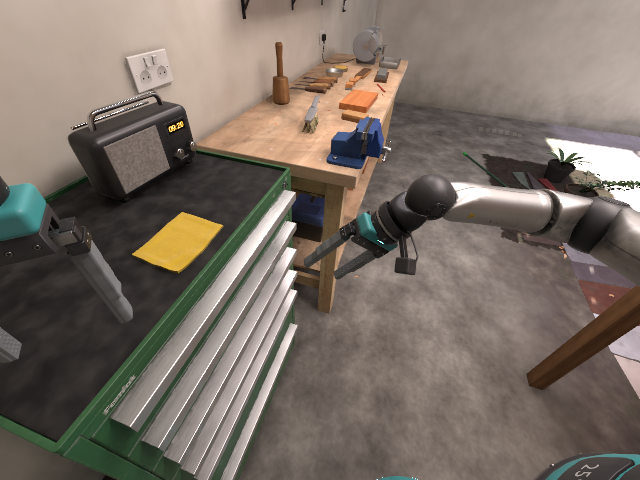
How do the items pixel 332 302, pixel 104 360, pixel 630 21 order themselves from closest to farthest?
pixel 104 360
pixel 332 302
pixel 630 21

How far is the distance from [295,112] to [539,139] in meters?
3.61

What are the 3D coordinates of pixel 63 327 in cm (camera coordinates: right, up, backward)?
(-38.3, -13.1, -43.0)

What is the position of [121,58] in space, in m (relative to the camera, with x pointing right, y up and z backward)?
(-0.511, 0.467, -0.742)

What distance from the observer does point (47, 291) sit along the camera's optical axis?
476mm

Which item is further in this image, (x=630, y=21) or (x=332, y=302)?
(x=630, y=21)

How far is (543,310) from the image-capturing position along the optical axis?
5.447 feet

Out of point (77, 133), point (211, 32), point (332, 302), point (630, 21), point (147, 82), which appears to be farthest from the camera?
point (630, 21)

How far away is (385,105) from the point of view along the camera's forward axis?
1.50 m

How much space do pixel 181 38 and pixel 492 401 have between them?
185.0cm

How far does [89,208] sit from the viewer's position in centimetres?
64.1

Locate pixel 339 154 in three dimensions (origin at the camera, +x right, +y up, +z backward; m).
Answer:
(0.069, 0.302, -1.019)

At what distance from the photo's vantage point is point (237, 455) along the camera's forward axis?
89.4 cm

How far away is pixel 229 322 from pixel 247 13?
1.26 m

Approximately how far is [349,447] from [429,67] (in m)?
4.50

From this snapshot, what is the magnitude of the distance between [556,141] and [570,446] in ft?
11.92

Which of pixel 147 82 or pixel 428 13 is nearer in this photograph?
pixel 147 82

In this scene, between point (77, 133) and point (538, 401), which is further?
point (538, 401)

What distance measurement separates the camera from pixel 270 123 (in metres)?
1.26

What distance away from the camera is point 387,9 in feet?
12.21

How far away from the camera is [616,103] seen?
3624 millimetres

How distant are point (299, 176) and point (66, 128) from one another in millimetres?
624

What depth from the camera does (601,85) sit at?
140.16 inches
